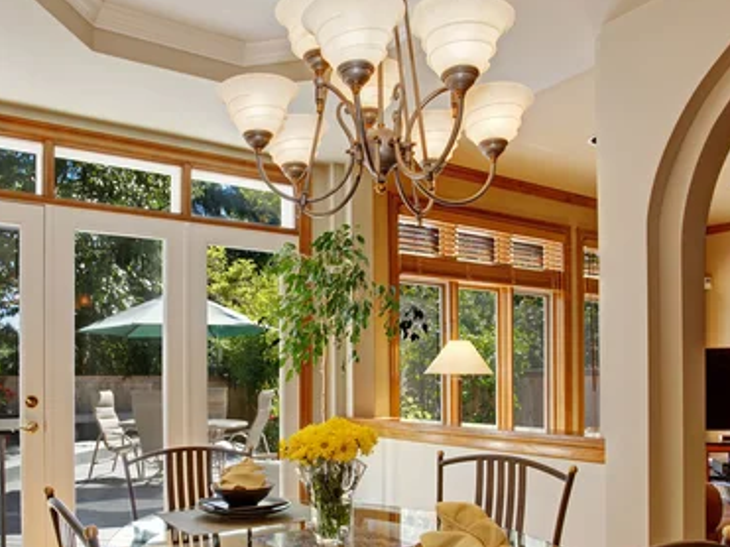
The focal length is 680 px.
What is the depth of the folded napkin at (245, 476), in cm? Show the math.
Endpoints: (216, 484), (268, 484)
True span ≈ 17.8 cm
Span in the image = 268 − 216 = 52 px
Distance = focal length × true span ÷ span in the image = 680 × 17.8 ÷ 52 = 232.8 cm
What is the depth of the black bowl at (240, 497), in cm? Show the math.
Endpoints: (216, 491), (271, 490)
True span ≈ 18.3 cm
Span in the image = √((271 − 216)² + (491 − 490)²) = 55 px
Distance = focal length × true span ÷ span in the image = 680 × 18.3 ÷ 55 = 226.3 cm
